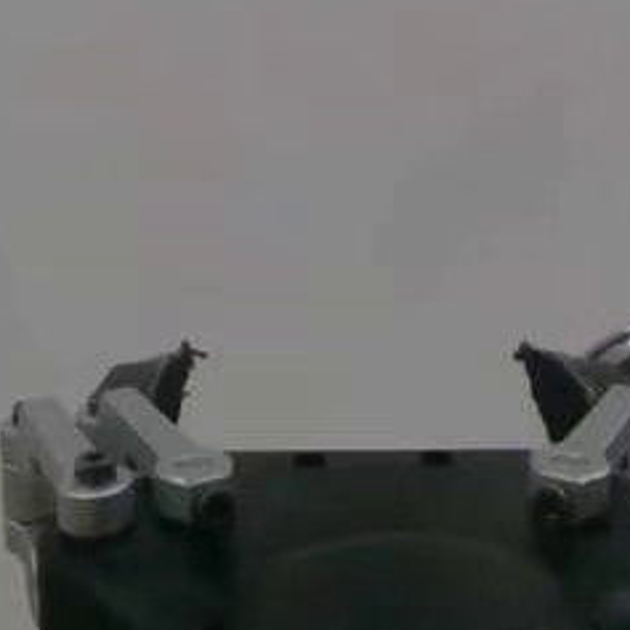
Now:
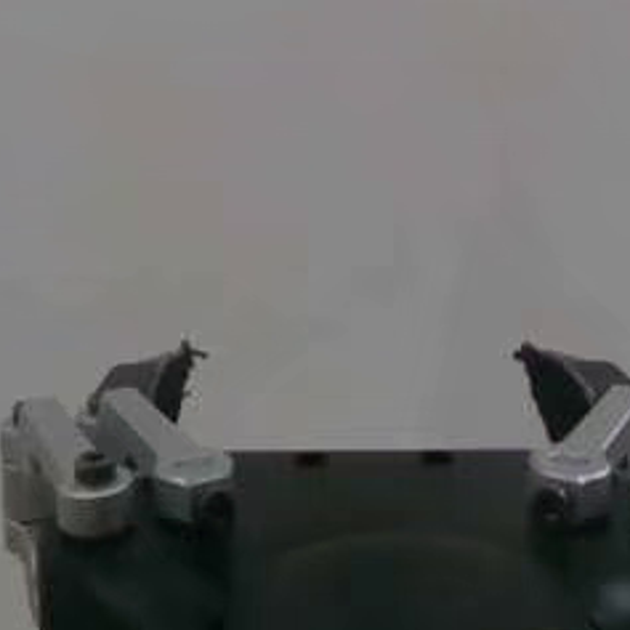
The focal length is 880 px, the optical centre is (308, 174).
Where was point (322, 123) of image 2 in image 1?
[322, 65]
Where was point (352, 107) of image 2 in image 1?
[351, 49]
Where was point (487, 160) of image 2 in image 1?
[485, 103]
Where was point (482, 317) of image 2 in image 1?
[478, 257]
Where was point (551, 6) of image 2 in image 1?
out of view
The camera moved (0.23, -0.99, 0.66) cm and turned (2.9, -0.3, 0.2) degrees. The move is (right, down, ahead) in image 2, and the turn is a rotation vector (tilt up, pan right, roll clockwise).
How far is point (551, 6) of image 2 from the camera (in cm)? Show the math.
Match in image 1: out of view, so can't triangulate
Depth by eye ≈ 63.4 cm
